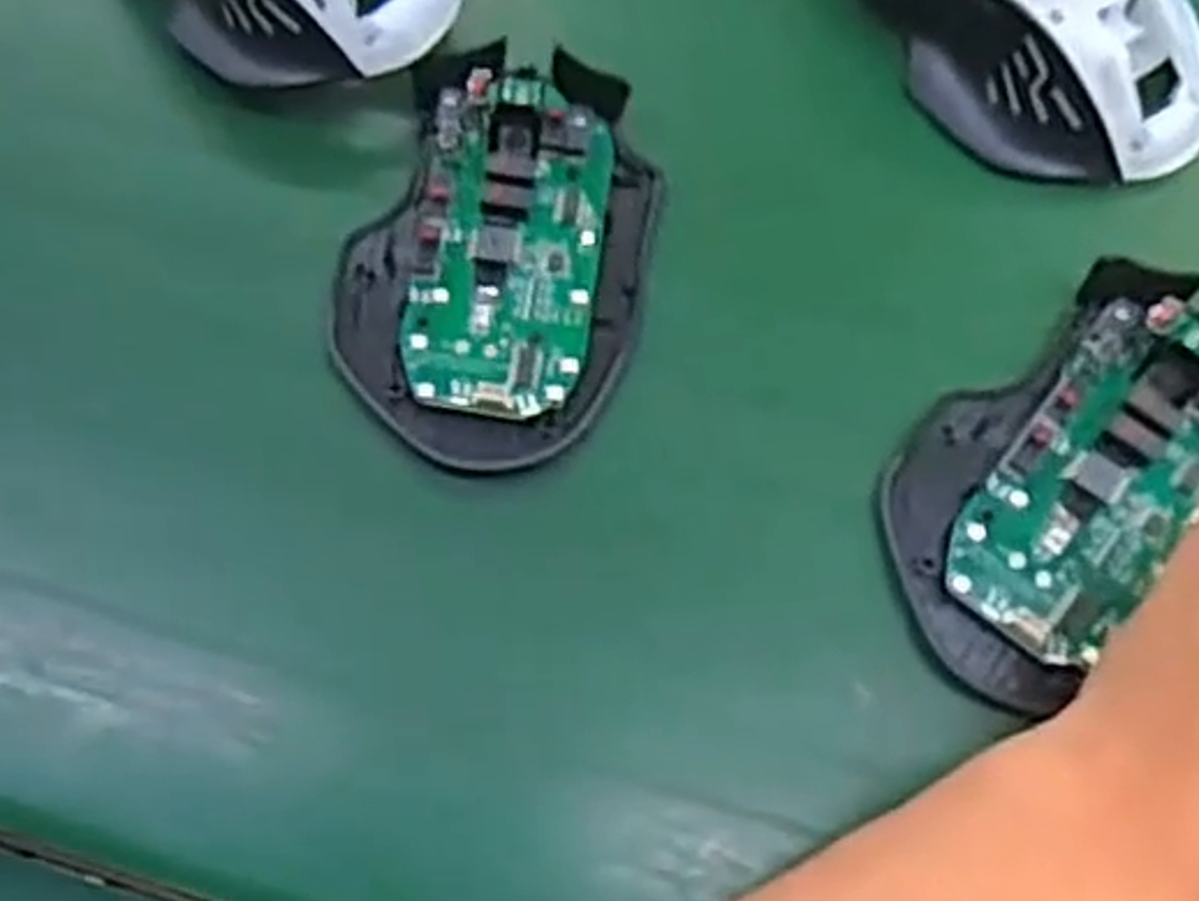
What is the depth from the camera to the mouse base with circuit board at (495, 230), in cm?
34.1
